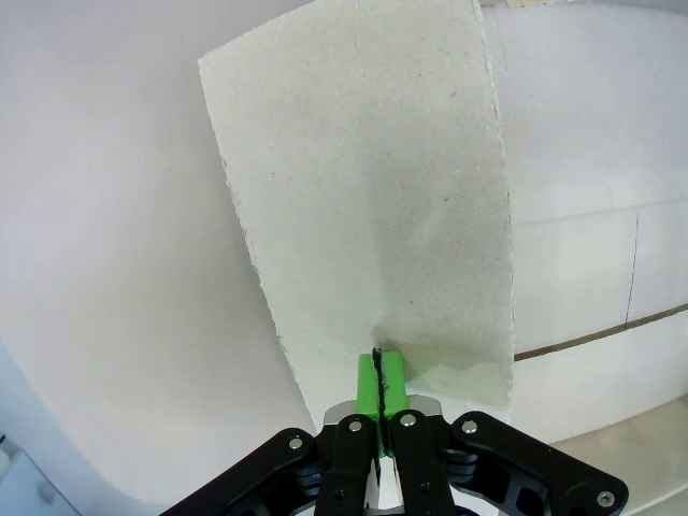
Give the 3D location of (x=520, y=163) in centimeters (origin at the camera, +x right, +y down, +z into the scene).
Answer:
(10.0, -5.4, 19.6)

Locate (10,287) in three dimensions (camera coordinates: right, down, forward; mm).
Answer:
(-319, 25, 276)

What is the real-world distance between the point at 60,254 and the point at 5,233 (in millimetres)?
77

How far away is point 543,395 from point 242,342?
0.756 ft

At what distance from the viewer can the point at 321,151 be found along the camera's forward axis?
0.13 meters

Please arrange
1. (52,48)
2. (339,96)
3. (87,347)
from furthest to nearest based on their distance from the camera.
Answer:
(87,347) → (52,48) → (339,96)

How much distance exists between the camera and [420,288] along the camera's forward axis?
0.441 feet

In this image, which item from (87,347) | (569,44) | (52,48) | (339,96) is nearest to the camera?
(339,96)

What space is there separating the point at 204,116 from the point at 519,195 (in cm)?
18.4

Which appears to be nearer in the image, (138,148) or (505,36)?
(505,36)

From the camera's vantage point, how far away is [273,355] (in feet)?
0.88

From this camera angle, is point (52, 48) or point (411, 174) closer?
point (411, 174)

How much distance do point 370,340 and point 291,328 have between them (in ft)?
0.12

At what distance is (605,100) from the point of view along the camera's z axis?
0.17m

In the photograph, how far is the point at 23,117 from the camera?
0.21 meters

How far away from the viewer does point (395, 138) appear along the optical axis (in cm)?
11.7

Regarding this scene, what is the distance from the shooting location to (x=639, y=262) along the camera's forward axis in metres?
0.21

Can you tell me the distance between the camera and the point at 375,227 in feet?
0.43

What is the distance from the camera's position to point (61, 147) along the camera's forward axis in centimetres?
21.5

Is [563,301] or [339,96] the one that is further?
[563,301]

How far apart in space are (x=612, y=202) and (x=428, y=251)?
6.23 inches

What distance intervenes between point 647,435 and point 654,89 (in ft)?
0.97

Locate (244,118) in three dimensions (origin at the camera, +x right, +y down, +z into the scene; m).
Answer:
(-0.036, -0.054, 0.137)
